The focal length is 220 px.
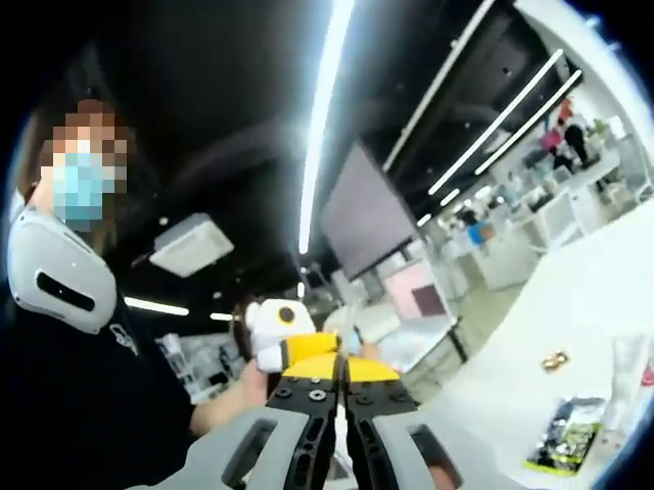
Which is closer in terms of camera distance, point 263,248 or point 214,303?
point 263,248

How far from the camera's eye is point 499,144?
393.9 cm

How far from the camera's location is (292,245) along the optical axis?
4.463m

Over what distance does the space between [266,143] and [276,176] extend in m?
0.573

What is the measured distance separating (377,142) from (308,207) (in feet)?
4.858

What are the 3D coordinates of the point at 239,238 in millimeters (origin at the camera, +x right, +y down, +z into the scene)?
(-1675, -290, 3332)

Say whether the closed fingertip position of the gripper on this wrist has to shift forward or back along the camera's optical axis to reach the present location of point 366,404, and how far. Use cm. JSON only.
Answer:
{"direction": "back", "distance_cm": 6.1}

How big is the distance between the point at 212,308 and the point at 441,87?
6578 mm

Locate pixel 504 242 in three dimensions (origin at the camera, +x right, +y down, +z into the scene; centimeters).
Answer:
(205.1, -16.7, 215.5)

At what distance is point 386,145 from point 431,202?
283.4 centimetres

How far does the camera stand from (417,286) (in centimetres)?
75.0

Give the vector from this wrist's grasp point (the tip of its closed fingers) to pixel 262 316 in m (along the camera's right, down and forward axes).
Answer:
(-0.107, 0.019, 0.118)

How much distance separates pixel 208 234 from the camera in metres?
2.301

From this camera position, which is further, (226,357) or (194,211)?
(226,357)

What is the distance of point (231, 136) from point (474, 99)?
3.801 m

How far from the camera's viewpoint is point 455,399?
0.415m

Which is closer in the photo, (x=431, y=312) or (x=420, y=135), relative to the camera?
(x=431, y=312)

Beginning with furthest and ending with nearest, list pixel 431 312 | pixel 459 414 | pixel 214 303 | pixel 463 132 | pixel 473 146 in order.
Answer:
pixel 214 303 → pixel 473 146 → pixel 463 132 → pixel 431 312 → pixel 459 414

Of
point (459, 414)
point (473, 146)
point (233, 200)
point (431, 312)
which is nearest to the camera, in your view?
point (459, 414)

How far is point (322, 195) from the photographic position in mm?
3548

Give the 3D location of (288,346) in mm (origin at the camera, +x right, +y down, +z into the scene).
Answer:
(-40, 71, 156)

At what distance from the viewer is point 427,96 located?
2.126 metres

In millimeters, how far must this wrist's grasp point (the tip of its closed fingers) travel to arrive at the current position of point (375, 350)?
750

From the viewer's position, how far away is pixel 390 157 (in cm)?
339.3

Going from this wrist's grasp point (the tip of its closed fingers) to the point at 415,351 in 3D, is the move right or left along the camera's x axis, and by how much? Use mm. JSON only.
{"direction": "right", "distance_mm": 226}

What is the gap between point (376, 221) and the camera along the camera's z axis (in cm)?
68.2

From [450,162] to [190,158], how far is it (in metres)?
4.995
